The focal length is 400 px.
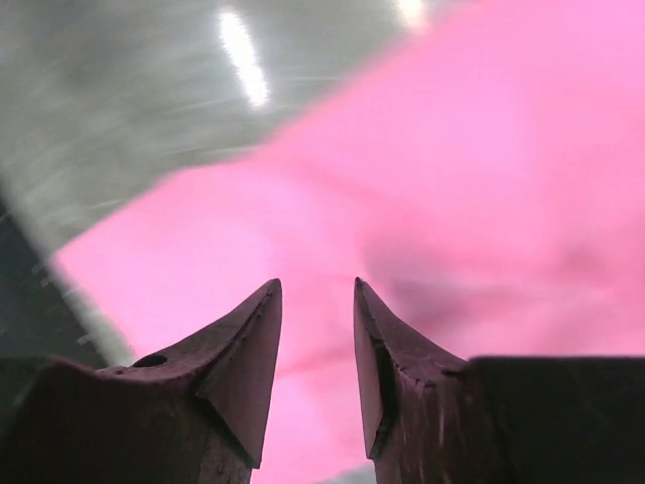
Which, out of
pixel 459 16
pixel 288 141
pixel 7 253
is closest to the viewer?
pixel 459 16

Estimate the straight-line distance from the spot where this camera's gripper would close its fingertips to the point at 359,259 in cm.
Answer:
10.3

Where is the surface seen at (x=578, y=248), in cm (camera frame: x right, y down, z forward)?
(14.4, 0.5, 22.8)

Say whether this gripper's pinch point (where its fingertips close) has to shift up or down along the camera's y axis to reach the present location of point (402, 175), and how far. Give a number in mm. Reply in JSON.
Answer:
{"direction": "up", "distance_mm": 55}

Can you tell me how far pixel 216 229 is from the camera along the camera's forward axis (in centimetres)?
25.6

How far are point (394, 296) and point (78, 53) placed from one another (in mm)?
239

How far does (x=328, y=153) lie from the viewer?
22.9 cm

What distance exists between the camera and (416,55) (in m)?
0.205

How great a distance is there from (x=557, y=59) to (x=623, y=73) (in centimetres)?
3.2

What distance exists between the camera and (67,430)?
1.46 inches

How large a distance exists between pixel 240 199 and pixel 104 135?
9.3cm

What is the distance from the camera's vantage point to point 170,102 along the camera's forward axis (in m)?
0.231

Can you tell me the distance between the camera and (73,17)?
0.727 feet

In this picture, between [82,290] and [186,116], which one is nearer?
[186,116]

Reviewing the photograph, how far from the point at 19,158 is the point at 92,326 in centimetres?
12.8

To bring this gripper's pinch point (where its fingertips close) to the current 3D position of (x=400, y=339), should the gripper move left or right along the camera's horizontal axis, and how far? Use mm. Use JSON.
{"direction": "right", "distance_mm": 21}

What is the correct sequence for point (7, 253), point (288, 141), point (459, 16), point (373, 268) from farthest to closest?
point (7, 253), point (373, 268), point (288, 141), point (459, 16)

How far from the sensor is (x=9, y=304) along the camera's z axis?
0.984 ft

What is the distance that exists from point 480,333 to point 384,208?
0.343 feet

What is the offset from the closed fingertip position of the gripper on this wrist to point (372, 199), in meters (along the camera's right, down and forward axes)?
(0.030, -0.043, 0.086)

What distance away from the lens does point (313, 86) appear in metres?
0.217

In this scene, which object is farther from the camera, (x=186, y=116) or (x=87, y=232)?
(x=87, y=232)

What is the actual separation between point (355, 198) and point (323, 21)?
96 millimetres

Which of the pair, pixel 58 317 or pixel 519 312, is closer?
pixel 519 312

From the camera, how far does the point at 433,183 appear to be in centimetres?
22.7

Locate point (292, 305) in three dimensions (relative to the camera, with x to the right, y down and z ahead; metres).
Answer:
(-0.026, 0.044, 0.268)

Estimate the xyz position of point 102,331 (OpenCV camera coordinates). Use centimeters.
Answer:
(-17.4, 7.0, 29.9)
